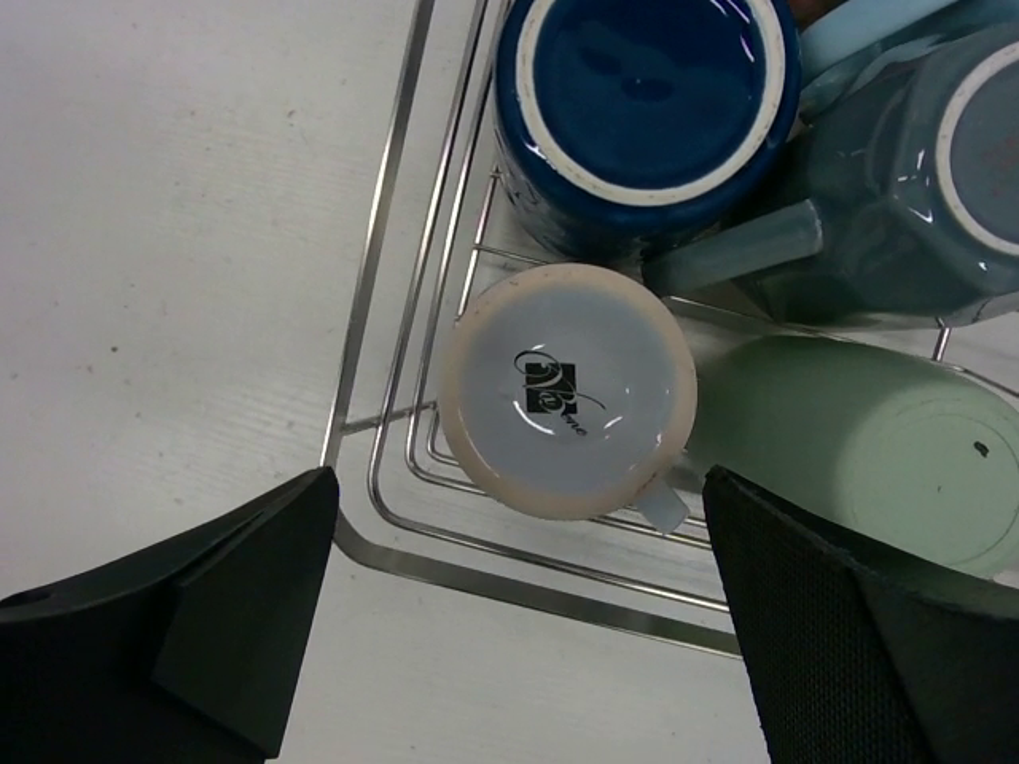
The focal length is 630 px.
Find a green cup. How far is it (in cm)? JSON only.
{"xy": [876, 438], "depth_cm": 14.8}
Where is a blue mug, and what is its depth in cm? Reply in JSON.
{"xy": [645, 112], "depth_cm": 16.3}
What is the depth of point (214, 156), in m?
0.274
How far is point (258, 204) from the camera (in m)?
0.276
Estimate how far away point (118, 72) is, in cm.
27.1
